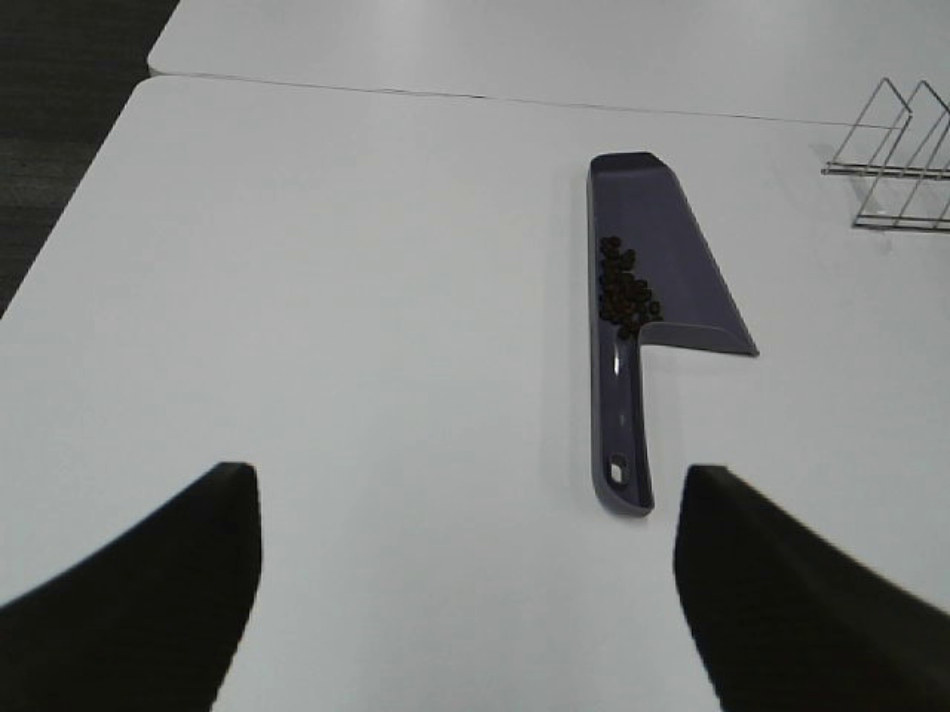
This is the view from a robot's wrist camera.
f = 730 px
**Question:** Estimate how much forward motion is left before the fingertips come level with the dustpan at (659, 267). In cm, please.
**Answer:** 41 centimetres

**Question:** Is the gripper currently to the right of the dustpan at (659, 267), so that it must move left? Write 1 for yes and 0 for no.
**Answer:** 0

